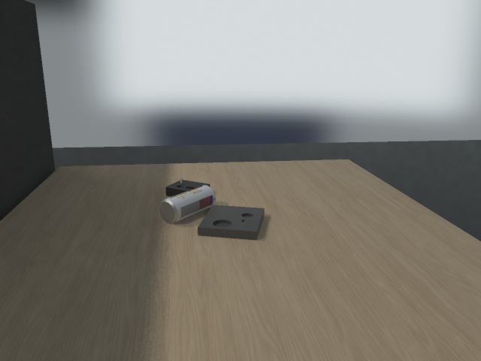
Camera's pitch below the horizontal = 17 degrees
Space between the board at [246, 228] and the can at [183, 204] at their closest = 0.9 centimeters
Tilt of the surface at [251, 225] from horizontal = 0 degrees
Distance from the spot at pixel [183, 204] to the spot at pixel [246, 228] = 15.3 centimeters
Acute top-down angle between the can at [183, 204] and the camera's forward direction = 35 degrees
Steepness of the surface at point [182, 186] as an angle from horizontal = 3 degrees
